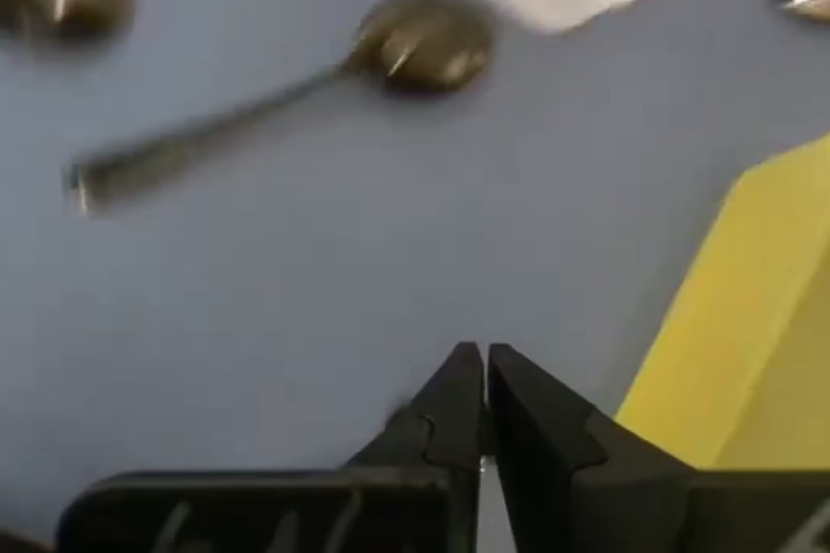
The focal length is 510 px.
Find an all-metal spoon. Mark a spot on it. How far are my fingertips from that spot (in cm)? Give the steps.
Where the fingertips would meet: at (486, 364), depth ≈ 11.0 cm
All-metal spoon: at (423, 44), depth ≈ 19.0 cm
Forward = object depth - fingertip depth = 19.0 - 11.0 = 8.0 cm
Right of the fingertips ≈ -1.6 cm
Down from the fingertips ≈ -10.6 cm
Total distance = sqrt(forward^2 + right^2 + down^2) = sqrt(8.0^2 + (-1.6)^2 + (-10.6)^2) = 13.4 cm
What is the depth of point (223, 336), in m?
0.204
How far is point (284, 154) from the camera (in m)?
0.197
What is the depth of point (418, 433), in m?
0.066
